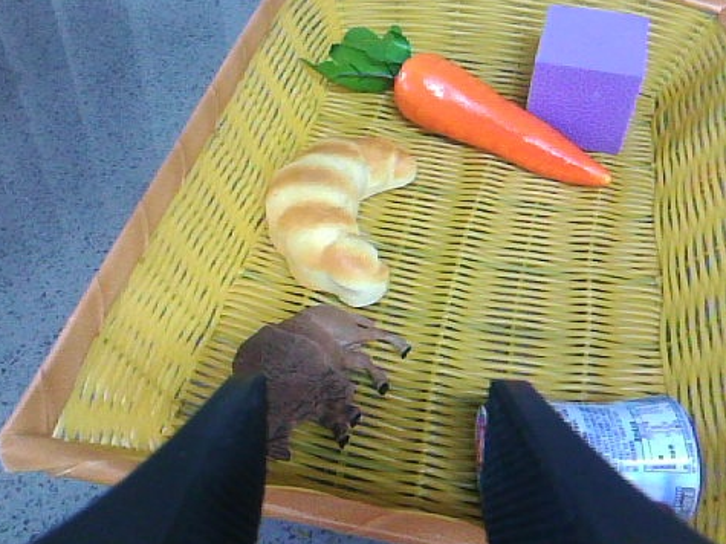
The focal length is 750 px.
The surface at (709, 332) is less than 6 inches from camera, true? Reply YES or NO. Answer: NO
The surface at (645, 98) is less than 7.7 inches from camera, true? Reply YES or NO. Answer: NO
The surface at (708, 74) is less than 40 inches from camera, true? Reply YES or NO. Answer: YES
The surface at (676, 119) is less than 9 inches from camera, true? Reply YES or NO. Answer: NO
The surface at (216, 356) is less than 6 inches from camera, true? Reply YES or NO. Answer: NO
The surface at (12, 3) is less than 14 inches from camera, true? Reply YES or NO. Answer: NO
